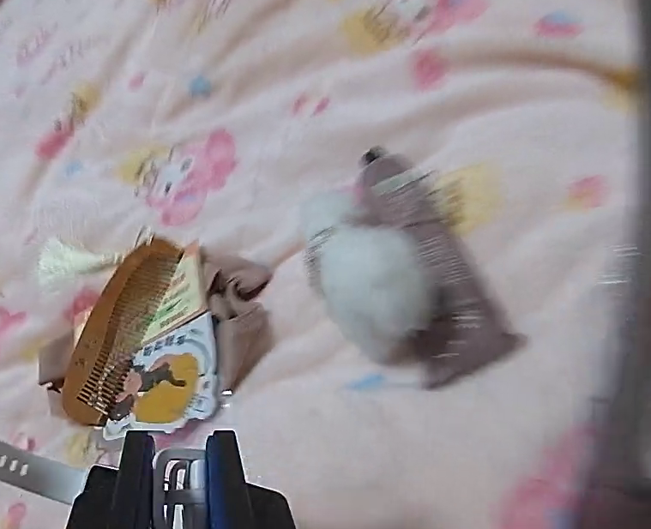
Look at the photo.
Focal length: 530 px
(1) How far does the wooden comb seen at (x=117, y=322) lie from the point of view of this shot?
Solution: I'd say 29.9 cm.
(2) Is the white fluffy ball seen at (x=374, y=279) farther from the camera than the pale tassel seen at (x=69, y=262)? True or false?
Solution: false
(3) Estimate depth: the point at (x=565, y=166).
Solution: It's 24.8 cm away.
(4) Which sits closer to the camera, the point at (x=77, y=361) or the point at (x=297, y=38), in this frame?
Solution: The point at (x=77, y=361) is in front.
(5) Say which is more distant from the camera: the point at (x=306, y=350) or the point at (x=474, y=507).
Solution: The point at (x=306, y=350), it's more distant.
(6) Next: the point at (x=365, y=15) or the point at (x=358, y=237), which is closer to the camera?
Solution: The point at (x=358, y=237), it seems.
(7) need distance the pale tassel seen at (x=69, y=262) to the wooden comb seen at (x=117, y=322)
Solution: About 7.9 cm apart.
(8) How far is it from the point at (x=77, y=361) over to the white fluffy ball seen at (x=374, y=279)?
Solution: Around 20.4 cm.
